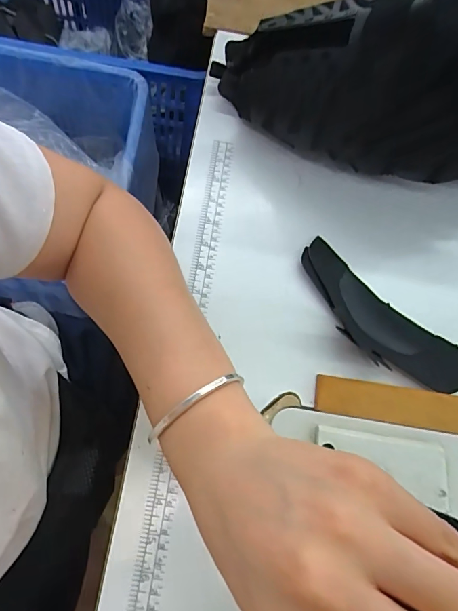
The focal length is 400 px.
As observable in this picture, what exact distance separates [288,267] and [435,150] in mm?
163

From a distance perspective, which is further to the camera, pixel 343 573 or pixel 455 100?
pixel 455 100

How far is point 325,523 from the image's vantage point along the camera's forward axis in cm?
14.0

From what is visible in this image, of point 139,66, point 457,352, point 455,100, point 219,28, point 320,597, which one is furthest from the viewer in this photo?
point 139,66

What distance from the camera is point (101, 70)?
0.675 meters

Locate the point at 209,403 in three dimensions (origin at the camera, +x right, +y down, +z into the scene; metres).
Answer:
(-0.011, 0.049, 0.206)

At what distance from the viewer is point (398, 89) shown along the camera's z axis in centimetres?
33.2

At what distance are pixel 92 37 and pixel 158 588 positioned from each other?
1124 millimetres

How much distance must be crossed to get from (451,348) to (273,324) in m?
0.164

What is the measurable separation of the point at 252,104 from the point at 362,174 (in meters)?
0.134

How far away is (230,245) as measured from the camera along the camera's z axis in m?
0.402

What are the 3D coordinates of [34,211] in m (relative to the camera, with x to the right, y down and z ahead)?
(-0.118, -0.057, 0.231)

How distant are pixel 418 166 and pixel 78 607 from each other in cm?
57.9

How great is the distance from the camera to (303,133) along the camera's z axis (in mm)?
389

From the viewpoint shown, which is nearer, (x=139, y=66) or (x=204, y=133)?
(x=204, y=133)

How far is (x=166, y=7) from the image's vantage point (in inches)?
32.43

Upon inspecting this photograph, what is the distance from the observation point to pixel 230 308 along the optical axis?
38.0 cm

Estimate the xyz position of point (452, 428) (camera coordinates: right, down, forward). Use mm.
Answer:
(183, 102, 359)

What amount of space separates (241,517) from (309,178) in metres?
0.354

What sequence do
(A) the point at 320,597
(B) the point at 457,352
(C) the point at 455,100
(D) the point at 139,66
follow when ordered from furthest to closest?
(D) the point at 139,66 > (B) the point at 457,352 > (C) the point at 455,100 > (A) the point at 320,597

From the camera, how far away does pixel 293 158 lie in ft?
1.408

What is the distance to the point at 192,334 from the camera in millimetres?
234

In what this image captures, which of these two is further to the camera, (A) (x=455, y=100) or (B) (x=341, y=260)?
(B) (x=341, y=260)
